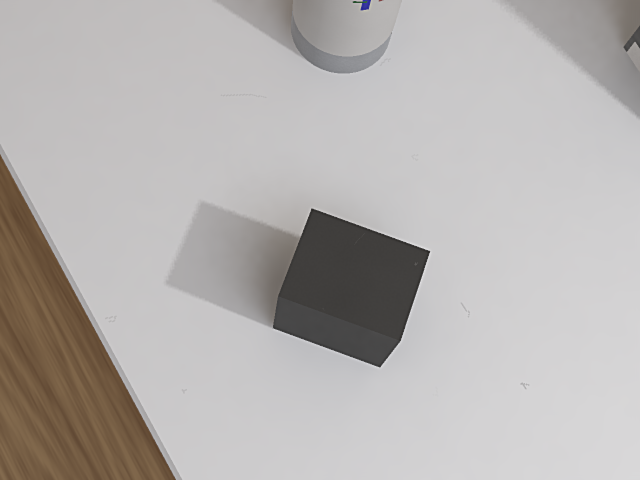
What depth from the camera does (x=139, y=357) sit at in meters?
0.362

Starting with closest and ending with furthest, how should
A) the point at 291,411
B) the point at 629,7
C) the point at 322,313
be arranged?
the point at 322,313 → the point at 291,411 → the point at 629,7

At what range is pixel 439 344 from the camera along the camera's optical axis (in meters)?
0.374

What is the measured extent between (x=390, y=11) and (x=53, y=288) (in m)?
0.698

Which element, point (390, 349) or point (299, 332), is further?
point (299, 332)

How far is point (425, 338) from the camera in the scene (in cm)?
37.4

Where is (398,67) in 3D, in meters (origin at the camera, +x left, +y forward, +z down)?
(-0.034, 0.411, -0.075)

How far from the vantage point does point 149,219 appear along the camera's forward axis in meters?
0.380

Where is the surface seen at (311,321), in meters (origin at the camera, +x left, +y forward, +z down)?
(0.003, 0.340, 0.029)

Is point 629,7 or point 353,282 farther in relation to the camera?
point 629,7

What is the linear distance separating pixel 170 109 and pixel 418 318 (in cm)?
13.5

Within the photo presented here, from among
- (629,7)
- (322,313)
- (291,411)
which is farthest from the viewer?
(629,7)

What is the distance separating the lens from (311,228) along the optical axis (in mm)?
333

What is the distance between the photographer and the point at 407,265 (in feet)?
1.088

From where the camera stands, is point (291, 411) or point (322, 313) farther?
point (291, 411)

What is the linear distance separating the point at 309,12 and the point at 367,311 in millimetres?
127

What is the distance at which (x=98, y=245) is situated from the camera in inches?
14.76

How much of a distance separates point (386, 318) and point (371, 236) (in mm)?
30

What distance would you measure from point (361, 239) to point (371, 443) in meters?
0.082

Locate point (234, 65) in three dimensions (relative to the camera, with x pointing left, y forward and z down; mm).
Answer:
(37, 405, -75)

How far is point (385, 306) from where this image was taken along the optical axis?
0.326 meters

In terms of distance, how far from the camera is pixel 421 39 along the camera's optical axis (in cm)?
41.7

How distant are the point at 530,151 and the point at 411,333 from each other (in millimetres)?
97
